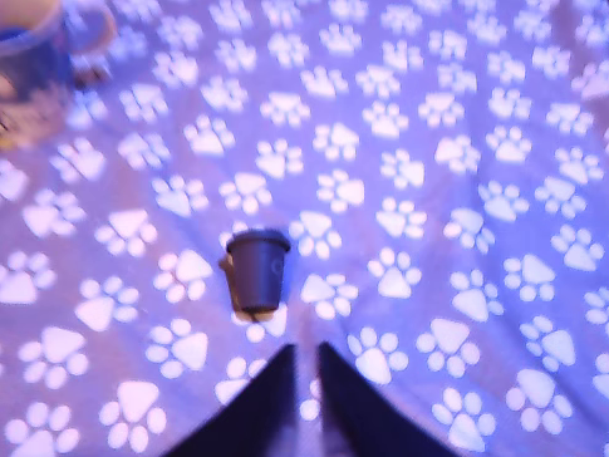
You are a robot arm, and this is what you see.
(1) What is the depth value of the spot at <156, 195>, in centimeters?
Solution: Maybe 34.3 centimeters.
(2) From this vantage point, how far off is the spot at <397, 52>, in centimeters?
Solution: It's 44.8 centimeters away.
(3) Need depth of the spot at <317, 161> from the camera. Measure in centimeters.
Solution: About 37.7 centimeters.
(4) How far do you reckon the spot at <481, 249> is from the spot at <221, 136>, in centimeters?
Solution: About 18.1 centimeters, straight-line.
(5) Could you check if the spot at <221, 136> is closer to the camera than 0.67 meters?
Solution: Yes
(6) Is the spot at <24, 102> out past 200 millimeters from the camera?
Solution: Yes
